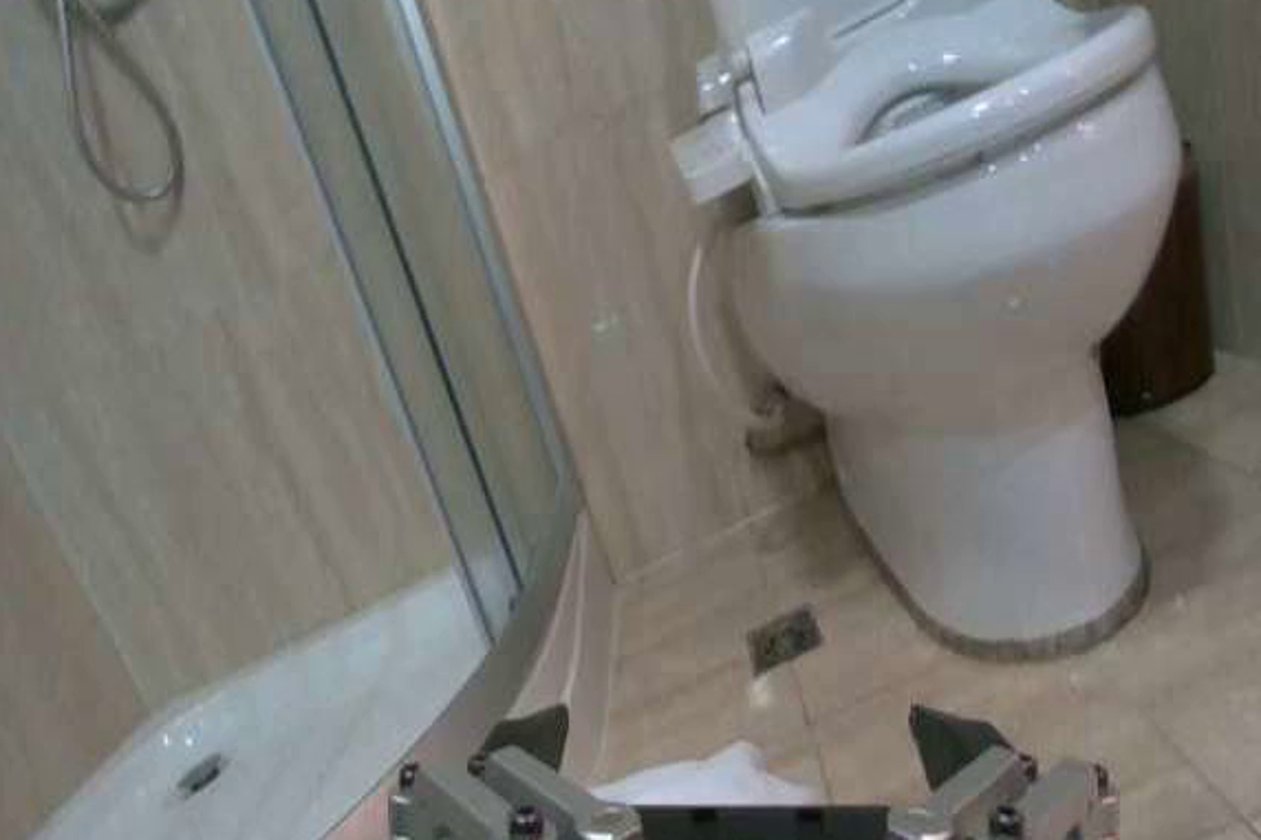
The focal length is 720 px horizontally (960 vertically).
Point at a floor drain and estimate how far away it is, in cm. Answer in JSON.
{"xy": [792, 633], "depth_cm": 102.2}
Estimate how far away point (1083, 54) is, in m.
0.560
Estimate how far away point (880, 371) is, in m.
0.739
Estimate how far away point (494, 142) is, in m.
1.189
